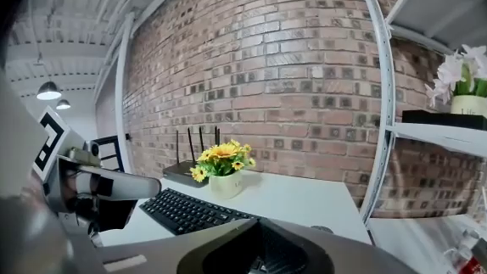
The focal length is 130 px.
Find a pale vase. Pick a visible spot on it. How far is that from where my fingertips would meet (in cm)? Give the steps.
Where the fingertips would meet: pixel (250, 216), depth ≈ 10.7 cm
Pale vase: pixel (225, 186), depth ≈ 38.9 cm
Ahead = object depth − fingertip depth = 38.9 − 10.7 = 28.2 cm
Right of the fingertips ≈ -9.8 cm
Down from the fingertips ≈ 4.0 cm
Straight-line distance = √(ahead² + right² + down²) = √(28.2² + (-9.8)² + 4.0²) = 30.1 cm
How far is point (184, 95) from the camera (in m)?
0.692
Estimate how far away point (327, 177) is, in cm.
50.8
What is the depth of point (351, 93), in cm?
39.6
